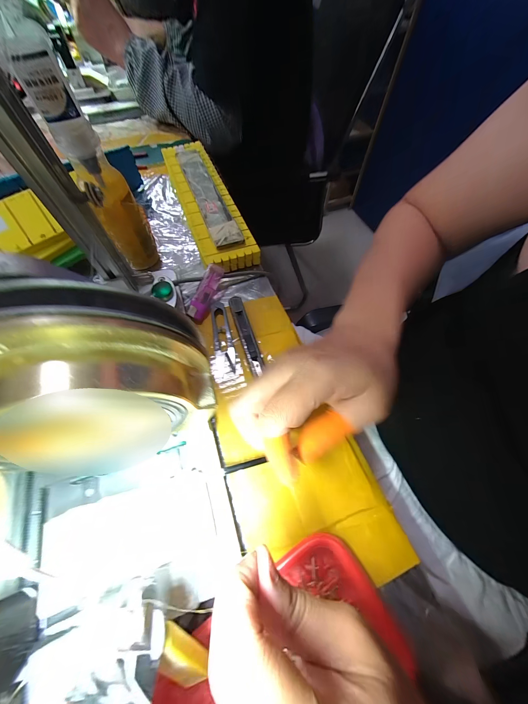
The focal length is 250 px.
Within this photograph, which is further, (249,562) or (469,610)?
(469,610)

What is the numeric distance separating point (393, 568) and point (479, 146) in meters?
0.381

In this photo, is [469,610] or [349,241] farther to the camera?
[349,241]

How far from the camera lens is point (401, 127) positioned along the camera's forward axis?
1218 millimetres

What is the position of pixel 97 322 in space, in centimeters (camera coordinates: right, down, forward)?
(-5.9, -1.1, 8.7)

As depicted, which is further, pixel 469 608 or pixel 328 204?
pixel 328 204

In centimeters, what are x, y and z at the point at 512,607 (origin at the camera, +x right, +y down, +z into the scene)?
(27.4, 28.2, 27.2)

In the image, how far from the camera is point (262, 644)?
0.082 meters

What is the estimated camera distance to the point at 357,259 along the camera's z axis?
168.5 cm

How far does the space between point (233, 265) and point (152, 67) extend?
51.4 centimetres

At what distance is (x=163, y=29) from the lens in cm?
65.1

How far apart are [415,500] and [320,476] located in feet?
0.451

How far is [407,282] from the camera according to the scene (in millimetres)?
246

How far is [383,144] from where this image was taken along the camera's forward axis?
1257 mm

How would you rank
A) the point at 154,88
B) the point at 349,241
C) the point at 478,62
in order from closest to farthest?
the point at 154,88 → the point at 478,62 → the point at 349,241

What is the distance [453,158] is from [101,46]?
769mm

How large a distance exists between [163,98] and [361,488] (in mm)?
790

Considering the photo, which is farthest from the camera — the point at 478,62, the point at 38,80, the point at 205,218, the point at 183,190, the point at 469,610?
the point at 478,62

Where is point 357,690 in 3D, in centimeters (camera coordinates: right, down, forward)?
(3.5, 12.7, 9.2)

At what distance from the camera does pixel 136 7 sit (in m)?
1.272

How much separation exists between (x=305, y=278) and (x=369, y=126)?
792 mm

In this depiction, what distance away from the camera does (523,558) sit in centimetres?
26.5

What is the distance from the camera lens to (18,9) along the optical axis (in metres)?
0.562
